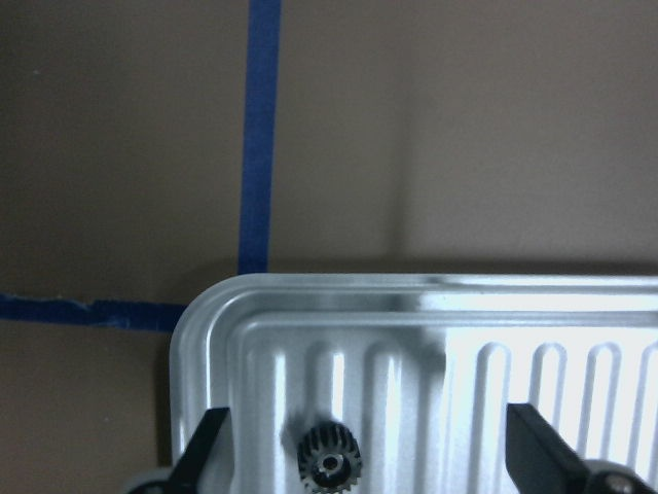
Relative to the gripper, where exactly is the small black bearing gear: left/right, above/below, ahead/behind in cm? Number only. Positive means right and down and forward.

(-1.3, +1.0, -0.3)

